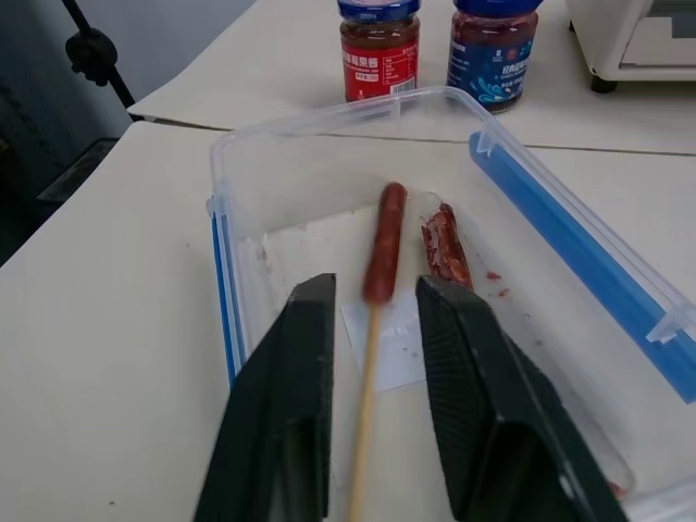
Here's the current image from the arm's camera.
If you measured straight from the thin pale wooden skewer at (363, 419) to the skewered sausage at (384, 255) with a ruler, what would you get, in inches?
about 3.2 in
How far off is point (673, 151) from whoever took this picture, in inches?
about 10.1 in
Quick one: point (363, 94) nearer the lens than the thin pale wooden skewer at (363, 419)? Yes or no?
no
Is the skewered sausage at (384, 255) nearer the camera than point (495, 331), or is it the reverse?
point (495, 331)
